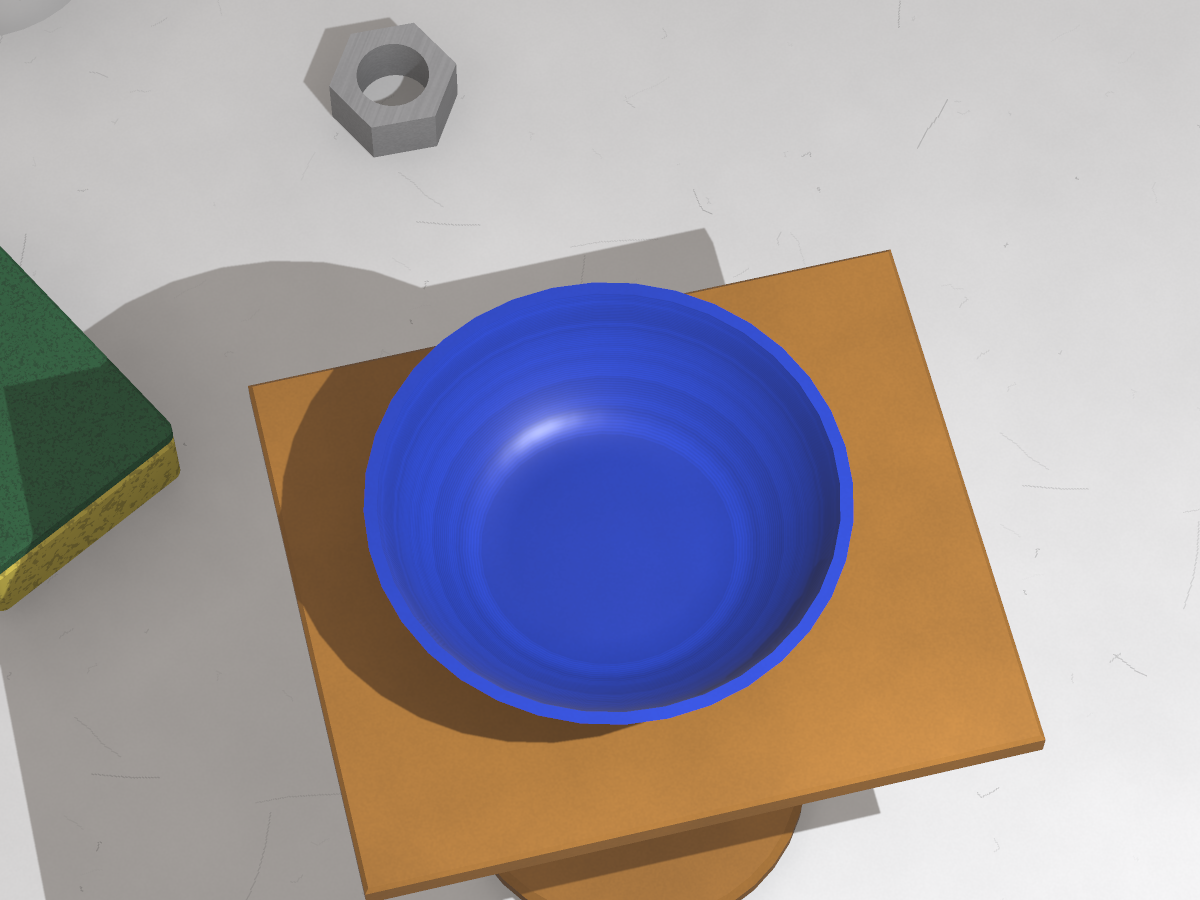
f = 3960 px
### Which sits further from the lens, the bowl near column 608, row 503 or the nut near column 388, row 60? Reply in plain English.
The nut is deeper.

### camera distance: point column 752, row 270 less than point column 814, row 364?
nope

### Point column 501, row 792 vs point column 442, row 73: is the first one nearer the camera?
yep

### Tell me the distance between point column 752, row 270 and the bowl near column 608, row 503. Reply in plain English.
Somewhere around 0.205 metres.

### Which is nearer in depth, point column 461, row 35 or point column 338, row 480? Reply in plain English.
Point column 338, row 480, I think.

